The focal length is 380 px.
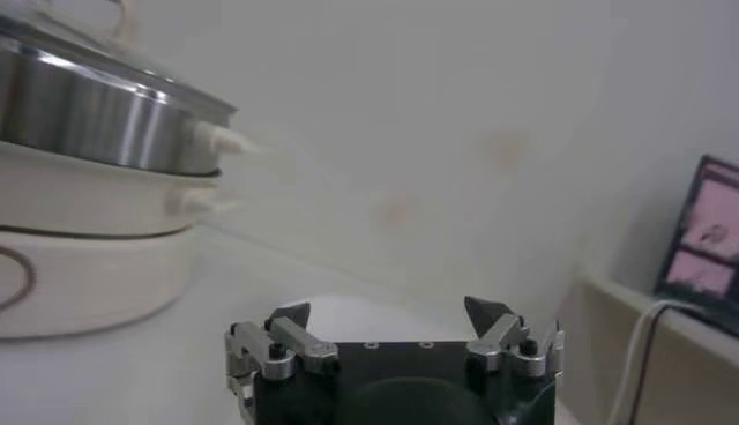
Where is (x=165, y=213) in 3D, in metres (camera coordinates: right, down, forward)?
(-0.182, -0.006, 0.333)

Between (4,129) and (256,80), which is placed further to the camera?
(256,80)

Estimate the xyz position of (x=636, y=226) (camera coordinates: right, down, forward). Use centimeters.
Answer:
(51.8, 1.4, 73.8)

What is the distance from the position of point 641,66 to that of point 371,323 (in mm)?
685

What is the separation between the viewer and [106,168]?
0.275 m

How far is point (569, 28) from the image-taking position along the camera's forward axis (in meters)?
0.691

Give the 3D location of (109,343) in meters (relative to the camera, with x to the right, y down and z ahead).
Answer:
(-0.224, 0.105, 0.321)

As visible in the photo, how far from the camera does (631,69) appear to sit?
27.62 inches

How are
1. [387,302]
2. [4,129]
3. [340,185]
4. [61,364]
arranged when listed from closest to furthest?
[4,129] < [61,364] < [387,302] < [340,185]

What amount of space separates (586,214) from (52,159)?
2.600ft

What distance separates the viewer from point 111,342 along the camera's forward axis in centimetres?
32.3

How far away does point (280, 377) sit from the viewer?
0.141 m

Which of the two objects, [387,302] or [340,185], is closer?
[387,302]

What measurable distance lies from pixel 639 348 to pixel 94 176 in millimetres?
709

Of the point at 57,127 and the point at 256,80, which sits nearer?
the point at 57,127

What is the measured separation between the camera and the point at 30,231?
0.868ft

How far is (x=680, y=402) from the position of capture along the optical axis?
1.637 ft

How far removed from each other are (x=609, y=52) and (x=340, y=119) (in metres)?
0.514

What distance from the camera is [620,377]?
1.986 ft

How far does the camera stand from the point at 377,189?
72.3cm

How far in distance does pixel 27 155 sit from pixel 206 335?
216 mm

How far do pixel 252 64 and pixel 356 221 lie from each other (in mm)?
344

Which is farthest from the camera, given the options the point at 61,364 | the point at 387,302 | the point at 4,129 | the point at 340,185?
the point at 340,185
